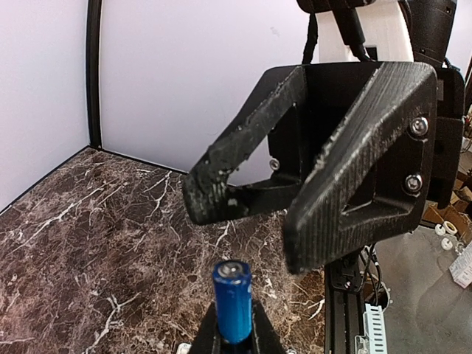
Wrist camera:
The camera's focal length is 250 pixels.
Say left or right: where is the gripper relative to the small screw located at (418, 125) in the picture? left
For the small screw to end up at the blue battery, does it shift right or left? left
Relative to the photo, should the blue battery be pushed down or up so it arrives at the small screw? up
